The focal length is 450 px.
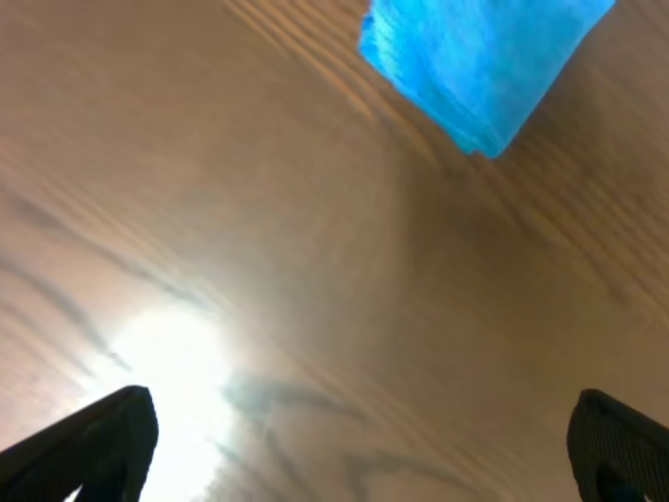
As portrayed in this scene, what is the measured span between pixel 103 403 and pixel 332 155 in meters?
0.268

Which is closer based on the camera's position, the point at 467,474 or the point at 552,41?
the point at 552,41

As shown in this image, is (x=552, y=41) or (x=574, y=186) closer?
(x=552, y=41)

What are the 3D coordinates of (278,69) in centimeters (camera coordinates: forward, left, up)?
(32.9, 4.0, 13.1)

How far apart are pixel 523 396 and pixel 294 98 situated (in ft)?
0.919

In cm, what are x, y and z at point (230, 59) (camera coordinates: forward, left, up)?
(32.8, 7.4, 13.7)

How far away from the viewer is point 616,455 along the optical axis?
2.97 inches

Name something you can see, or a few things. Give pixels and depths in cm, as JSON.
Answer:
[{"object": "tabletop", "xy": [174, 364], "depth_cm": 32.4}]

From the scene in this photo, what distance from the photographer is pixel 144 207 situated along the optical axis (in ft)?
1.063

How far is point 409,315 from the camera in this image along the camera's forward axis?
0.332m

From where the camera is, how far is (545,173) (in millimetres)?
338

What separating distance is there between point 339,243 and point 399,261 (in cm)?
4.6

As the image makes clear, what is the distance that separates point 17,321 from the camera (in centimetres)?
31.9

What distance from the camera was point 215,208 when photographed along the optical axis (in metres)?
0.326

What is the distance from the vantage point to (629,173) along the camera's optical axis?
13.41 inches

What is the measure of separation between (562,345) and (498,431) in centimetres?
8.2

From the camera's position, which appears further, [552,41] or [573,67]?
[573,67]

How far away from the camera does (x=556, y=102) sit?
0.339 meters
